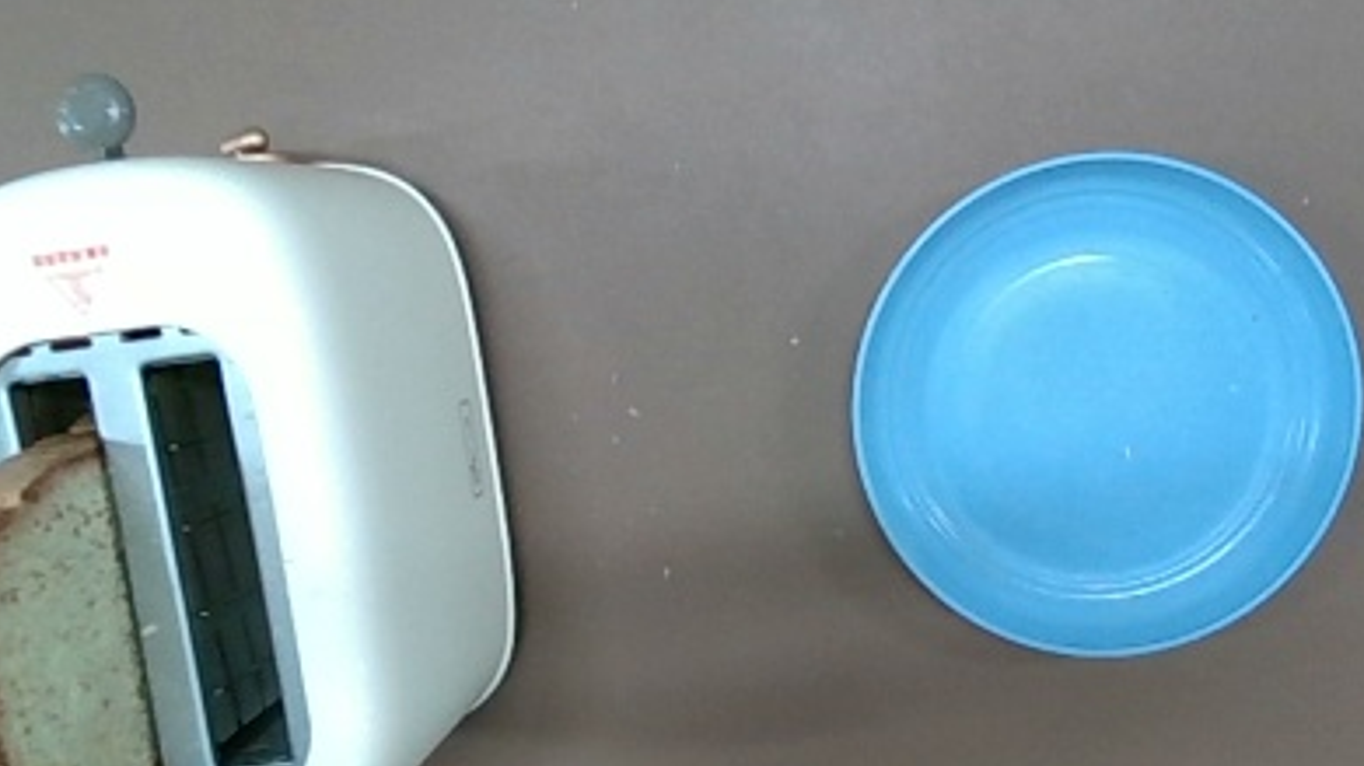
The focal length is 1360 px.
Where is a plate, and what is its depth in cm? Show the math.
Pixel: (1110, 376)
Edges: (855, 405), (1362, 405)
Size in pixels = 1362 - 855 = 507 px
Actual size: about 19.8 cm
Distance from the camera = focal length * actual size / size in pixels = 1360 * 19.8 / 507 = 53.1 cm
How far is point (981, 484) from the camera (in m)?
0.551
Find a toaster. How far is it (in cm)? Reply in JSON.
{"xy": [257, 316], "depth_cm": 39.9}
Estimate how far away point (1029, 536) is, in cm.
55.3
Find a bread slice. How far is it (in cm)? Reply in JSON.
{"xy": [15, 613], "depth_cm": 35.6}
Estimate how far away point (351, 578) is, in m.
0.410
